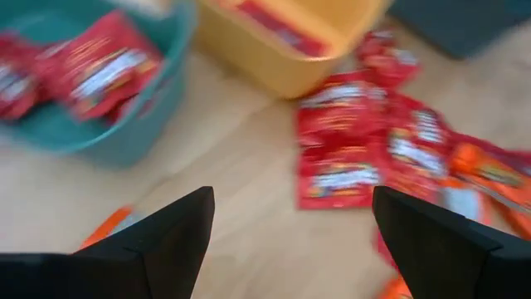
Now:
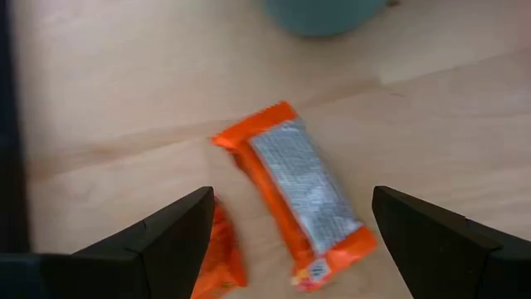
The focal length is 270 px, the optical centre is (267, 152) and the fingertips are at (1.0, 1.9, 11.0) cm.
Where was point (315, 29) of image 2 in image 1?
[126, 160]
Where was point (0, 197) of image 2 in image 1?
out of view
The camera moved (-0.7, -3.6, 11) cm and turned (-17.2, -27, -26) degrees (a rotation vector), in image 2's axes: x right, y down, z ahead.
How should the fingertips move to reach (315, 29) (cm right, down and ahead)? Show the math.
Match in image 1: (126, 160)
Lens distortion: small, but the shift is too small to rely on once the turn is undone
Depth ~ 12.6 cm
Right of the camera = (x - centre x) * depth / focal length = (315 - 267) * 12.6 / 270 = 2.2 cm
Down from the camera = (y - centre y) * depth / focal length = (29 - 152) * 12.6 / 270 = -5.7 cm
Offset = (right, down, depth) - fingertips = (2.2, -5.7, 12.6) - (1.0, 1.9, 11.0) = (1.2, -7.6, 1.6) cm
Would the fingertips close on that exact spot? no
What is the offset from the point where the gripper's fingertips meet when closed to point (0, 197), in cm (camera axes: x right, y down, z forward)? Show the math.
Match in image 1: out of view, so can't triangulate
Depth ~ 14.7 cm
Right of the camera ~ -14.8 cm
Down from the camera ~ 2.5 cm
Offset = (right, down, depth) - fingertips = (-14.8, 2.5, 14.7) - (1.0, 1.9, 11.0) = (-15.8, 0.6, 3.7) cm
Would the fingertips close on that exact spot? no
